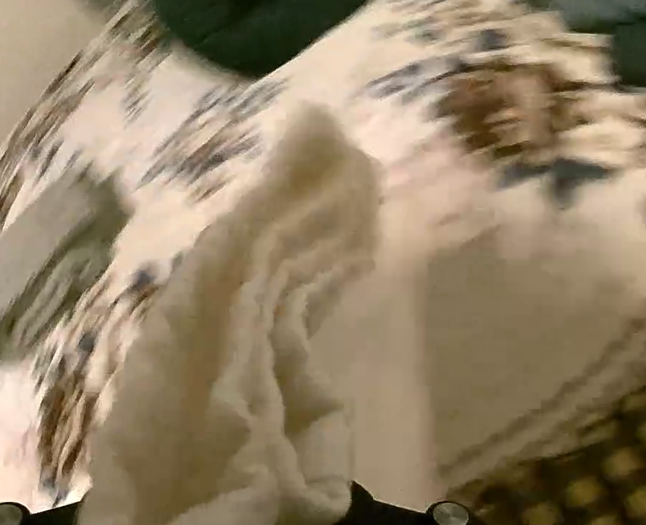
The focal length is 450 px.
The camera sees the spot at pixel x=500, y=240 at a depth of 16.1 centimeters.
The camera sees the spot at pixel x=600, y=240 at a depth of 13.9 centimeters.
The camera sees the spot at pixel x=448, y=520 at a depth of 6.9 centimeters.
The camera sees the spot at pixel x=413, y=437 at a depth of 14.4 centimeters.
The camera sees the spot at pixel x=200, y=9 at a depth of 40.8 centimeters.
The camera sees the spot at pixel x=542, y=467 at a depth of 11.7 centimeters.
